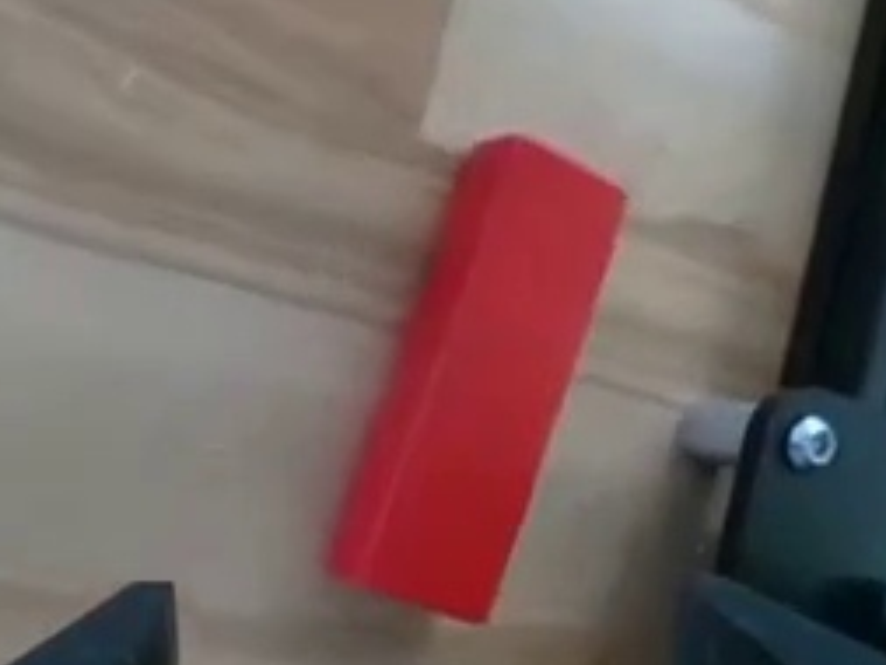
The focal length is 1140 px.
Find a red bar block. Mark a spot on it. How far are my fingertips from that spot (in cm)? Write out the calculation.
Where the fingertips would meet: at (441, 622), depth ≈ 10.9 cm
Red bar block: at (530, 229), depth ≈ 18.4 cm
Forward = object depth - fingertip depth = 18.4 - 10.9 = 7.5 cm
Right of the fingertips ≈ 2.2 cm
Down from the fingertips ≈ -5.1 cm
Total distance = √(forward² + right² + down²) = √(7.5² + 2.2² + (-5.1)²) = 9.3 cm
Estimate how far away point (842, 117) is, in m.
0.226
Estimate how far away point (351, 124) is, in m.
0.184
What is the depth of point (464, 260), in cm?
18.1
